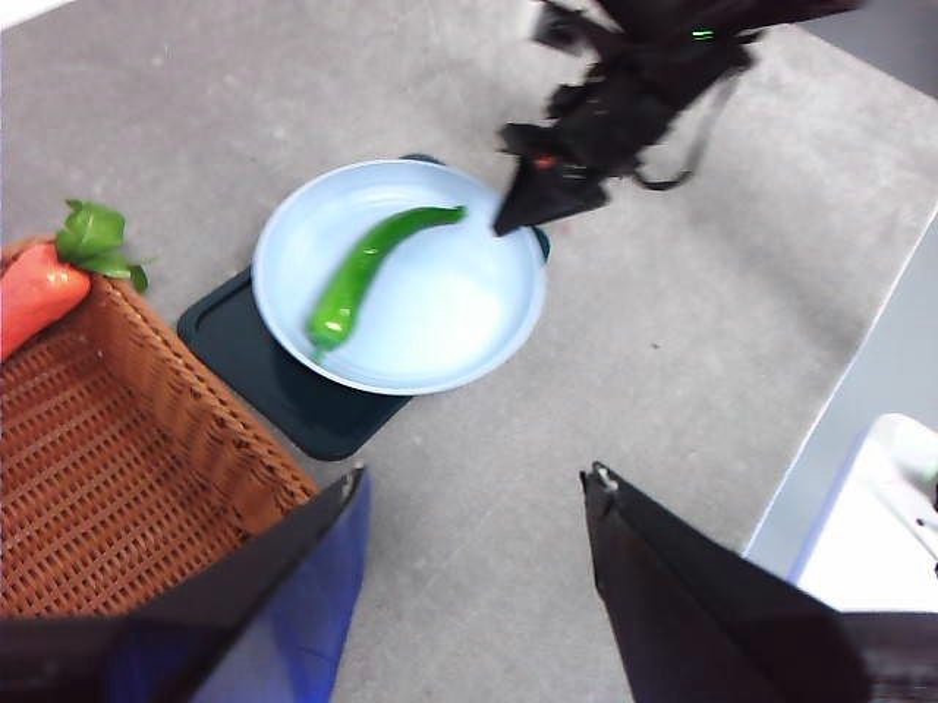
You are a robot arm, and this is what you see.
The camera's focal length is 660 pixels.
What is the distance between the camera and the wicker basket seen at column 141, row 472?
~407 mm
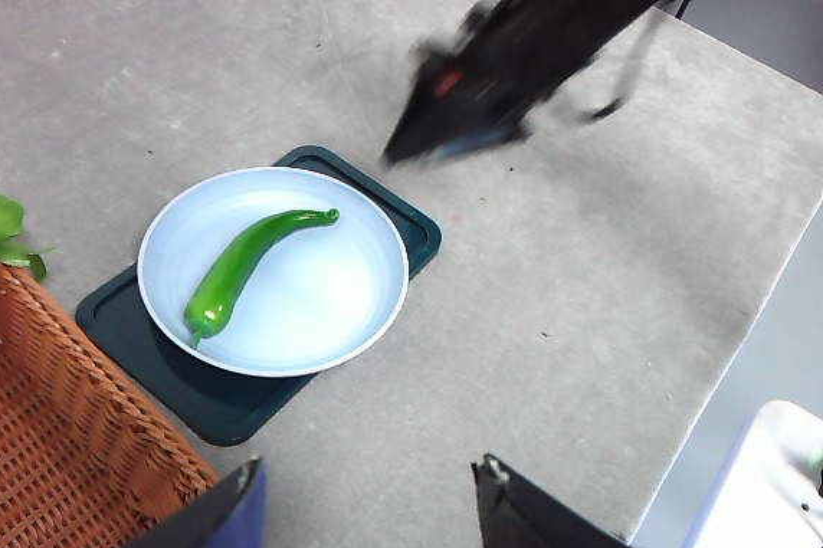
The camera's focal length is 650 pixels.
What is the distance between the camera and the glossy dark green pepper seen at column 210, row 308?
~464 mm
